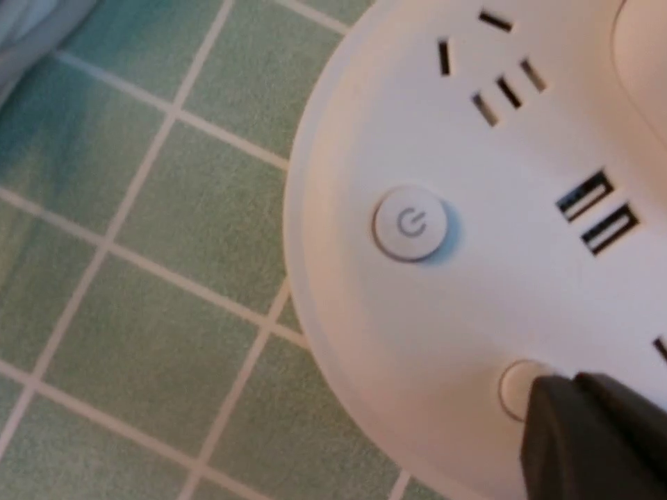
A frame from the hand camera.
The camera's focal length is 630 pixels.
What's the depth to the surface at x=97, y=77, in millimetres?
167
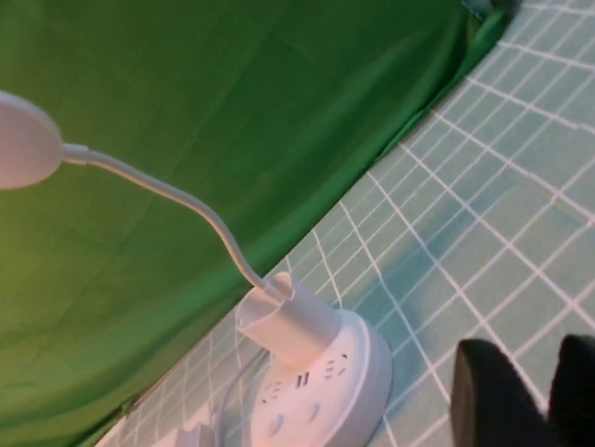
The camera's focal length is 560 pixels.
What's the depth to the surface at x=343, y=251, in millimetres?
585
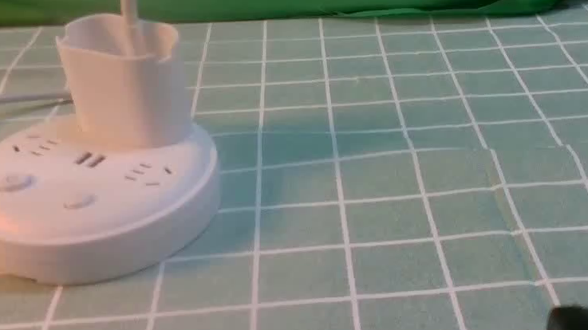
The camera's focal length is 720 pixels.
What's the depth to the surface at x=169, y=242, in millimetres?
379
